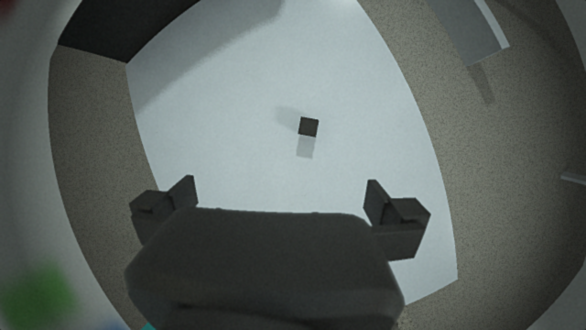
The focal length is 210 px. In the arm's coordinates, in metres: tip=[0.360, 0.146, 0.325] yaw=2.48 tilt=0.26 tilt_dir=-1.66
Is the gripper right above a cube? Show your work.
Cube: pixel (308, 126)
Going straight down, the gripper lands at: (312, 154)
Offset right in the picture ~ -0.007 m
Offset up in the picture ~ 0.055 m
Picture right, in the arm's axes = (cos(yaw), sin(yaw)) = (cos(2.48), sin(2.48)) = (-0.789, 0.614)
Picture up, in the arm's axes = (-sin(yaw), cos(yaw)) = (-0.614, -0.789)
Move = offset right * picture right + offset up * picture up = -0.007 * (-0.789, 0.614) + 0.055 * (-0.614, -0.789) = (-0.028, -0.048) m
New position = tip + move = (0.360, 0.146) + (-0.028, -0.048) = (0.332, 0.098) m
Length of the move = sqrt((-0.028)**2 + (-0.048)**2) = 0.056 m
Lined up (within 0.02 m)? 0.056 >= 0.02, so no
